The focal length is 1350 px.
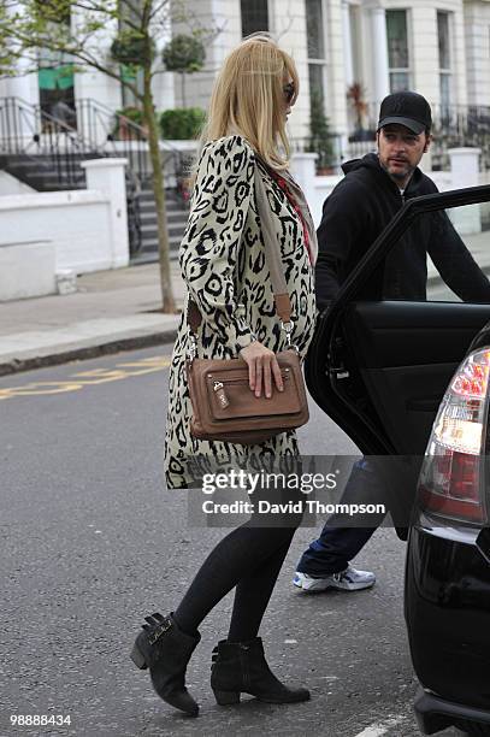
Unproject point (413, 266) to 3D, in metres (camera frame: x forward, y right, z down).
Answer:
(4.09, 0.51, -0.31)

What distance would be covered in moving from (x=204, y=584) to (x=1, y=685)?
83cm

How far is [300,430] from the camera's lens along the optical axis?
26.5 ft

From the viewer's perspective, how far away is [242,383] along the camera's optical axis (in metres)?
3.60

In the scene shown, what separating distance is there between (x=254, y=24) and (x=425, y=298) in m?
27.0

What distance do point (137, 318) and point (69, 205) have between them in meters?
5.69

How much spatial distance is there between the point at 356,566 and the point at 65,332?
861 cm

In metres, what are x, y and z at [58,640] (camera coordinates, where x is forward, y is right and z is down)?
(4.59, -0.64, 0.93)

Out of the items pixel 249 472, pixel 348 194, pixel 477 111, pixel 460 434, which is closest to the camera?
pixel 460 434

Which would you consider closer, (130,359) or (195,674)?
(195,674)

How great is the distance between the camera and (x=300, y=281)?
3768mm

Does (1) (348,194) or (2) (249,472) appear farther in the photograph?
(1) (348,194)

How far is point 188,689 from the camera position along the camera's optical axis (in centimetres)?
409

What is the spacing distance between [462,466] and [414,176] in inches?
73.5

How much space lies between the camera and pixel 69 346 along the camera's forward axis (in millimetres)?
12602

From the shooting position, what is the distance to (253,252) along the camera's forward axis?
3.71 m

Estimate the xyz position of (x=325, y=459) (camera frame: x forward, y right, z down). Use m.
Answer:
(7.37, 0.44, 0.50)

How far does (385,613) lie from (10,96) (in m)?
20.1

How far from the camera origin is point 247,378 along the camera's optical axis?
3600 mm

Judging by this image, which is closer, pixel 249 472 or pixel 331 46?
pixel 249 472

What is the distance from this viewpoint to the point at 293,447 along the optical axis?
149 inches

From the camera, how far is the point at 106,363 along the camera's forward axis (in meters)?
12.2

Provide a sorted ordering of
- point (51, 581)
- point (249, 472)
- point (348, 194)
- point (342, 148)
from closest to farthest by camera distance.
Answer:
point (249, 472) < point (348, 194) < point (51, 581) < point (342, 148)
